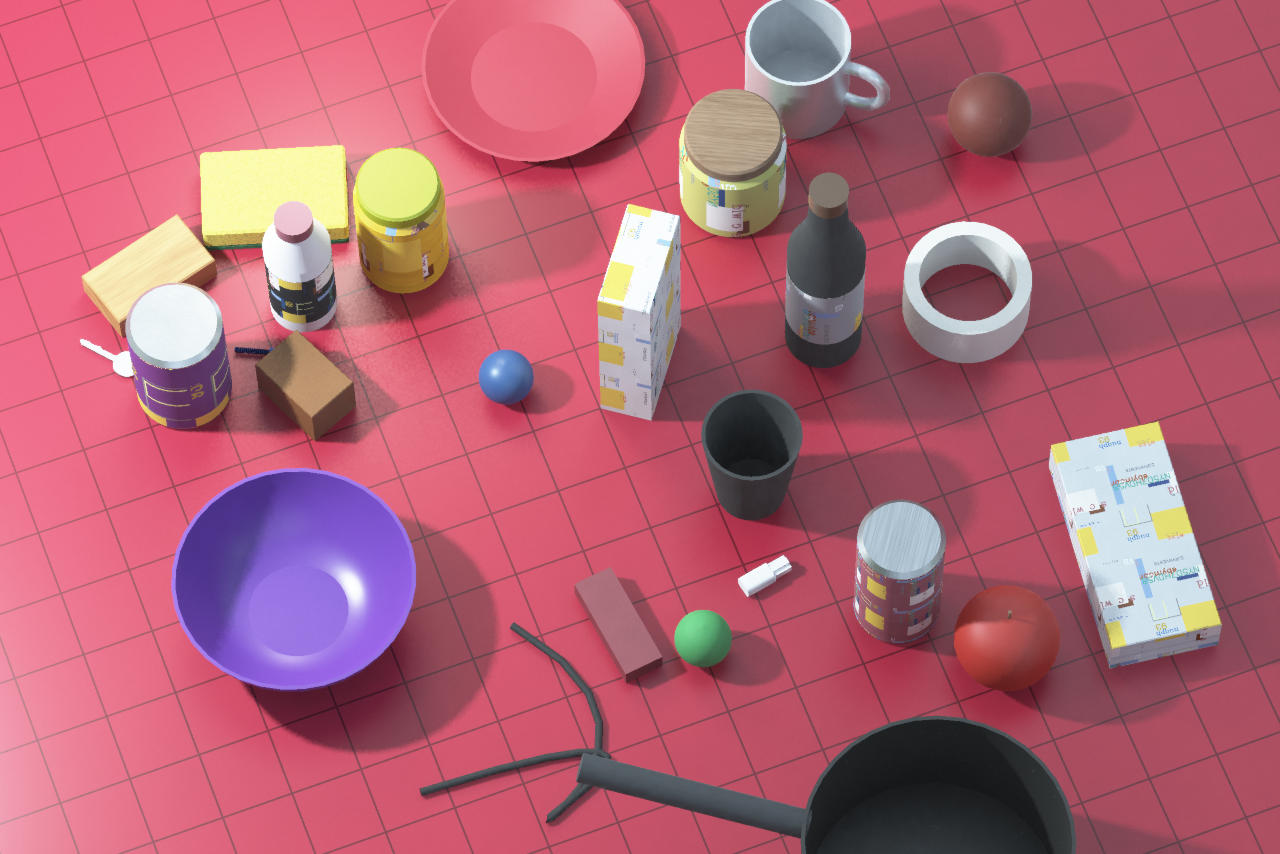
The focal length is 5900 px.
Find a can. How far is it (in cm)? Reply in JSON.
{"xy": [899, 571], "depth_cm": 437.3}
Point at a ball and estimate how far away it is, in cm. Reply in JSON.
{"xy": [506, 377], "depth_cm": 454.0}
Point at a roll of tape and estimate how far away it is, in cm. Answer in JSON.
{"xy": [971, 251], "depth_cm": 460.8}
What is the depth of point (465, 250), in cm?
463.6
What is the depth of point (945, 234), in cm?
458.4
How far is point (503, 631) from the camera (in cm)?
448.8
